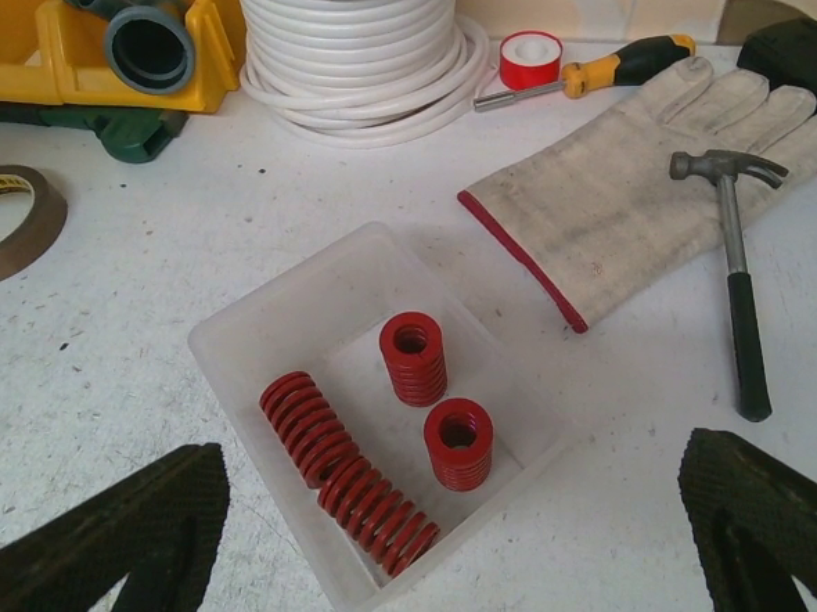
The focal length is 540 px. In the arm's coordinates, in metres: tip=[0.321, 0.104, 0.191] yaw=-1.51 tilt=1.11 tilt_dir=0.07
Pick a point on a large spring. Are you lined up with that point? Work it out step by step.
Large spring: pixel (374, 511)
Spot straight below the gripper: (461, 590)
Gap right in the picture: about -0.036 m
Gap up in the picture: about 0.027 m
Picture right, in the arm's axes = (cos(yaw), sin(yaw)) = (cos(-1.51), sin(-1.51)) = (0.061, -0.998)
Picture up, in the arm's axes = (-sin(yaw), cos(yaw)) = (0.998, 0.061)
Move = gap right * picture right + gap up * picture up = -0.036 * (0.061, -0.998) + 0.027 * (0.998, 0.061) = (0.025, 0.038) m
Target = tip + move = (0.321, 0.104) + (0.025, 0.038) = (0.346, 0.142) m
Distance to move = sqrt(0.025^2 + 0.038^2) = 0.045 m
Lined up (within 0.02 m)? 0.045 >= 0.02, so no
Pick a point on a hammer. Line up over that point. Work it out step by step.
Hammer: pixel (722, 168)
Spot straight below the gripper: (461, 590)
Gap right in the picture: about 0.167 m
Gap up in the picture: about 0.224 m
Picture right, in the arm's axes = (cos(yaw), sin(yaw)) = (cos(-1.51), sin(-1.51)) = (0.061, -0.998)
Picture up, in the arm's axes = (-sin(yaw), cos(yaw)) = (0.998, 0.061)
Move = gap right * picture right + gap up * picture up = 0.167 * (0.061, -0.998) + 0.224 * (0.998, 0.061) = (0.234, -0.153) m
Target = tip + move = (0.321, 0.104) + (0.234, -0.153) = (0.555, -0.049) m
Distance to move = sqrt(0.234^2 + (-0.153)^2) = 0.280 m
Lined up already (within 0.02 m)? 0.280 >= 0.02, so no
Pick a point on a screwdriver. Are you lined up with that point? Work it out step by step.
Screwdriver: pixel (641, 58)
Spot straight below the gripper: (461, 590)
Gap right in the picture: about 0.147 m
Gap up in the picture: about 0.356 m
Picture right, in the arm's axes = (cos(yaw), sin(yaw)) = (cos(-1.51), sin(-1.51)) = (0.061, -0.998)
Picture up, in the arm's axes = (-sin(yaw), cos(yaw)) = (0.998, 0.061)
Move = gap right * picture right + gap up * picture up = 0.147 * (0.061, -0.998) + 0.356 * (0.998, 0.061) = (0.364, -0.125) m
Target = tip + move = (0.321, 0.104) + (0.364, -0.125) = (0.685, -0.021) m
Distance to move = sqrt(0.364^2 + (-0.125)^2) = 0.385 m
Lined up (within 0.02 m)? 0.385 >= 0.02, so no
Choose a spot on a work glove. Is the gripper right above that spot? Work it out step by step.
Work glove: pixel (591, 213)
Spot straight below the gripper: (461, 590)
Gap right in the picture: about 0.087 m
Gap up in the picture: about 0.207 m
Picture right, in the arm's axes = (cos(yaw), sin(yaw)) = (cos(-1.51), sin(-1.51)) = (0.061, -0.998)
Picture up, in the arm's axes = (-sin(yaw), cos(yaw)) = (0.998, 0.061)
Move = gap right * picture right + gap up * picture up = 0.087 * (0.061, -0.998) + 0.207 * (0.998, 0.061) = (0.212, -0.074) m
Target = tip + move = (0.321, 0.104) + (0.212, -0.074) = (0.533, 0.030) m
Distance to move = sqrt(0.212^2 + (-0.074)^2) = 0.225 m
Lined up (within 0.02 m)? 0.225 >= 0.02, so no
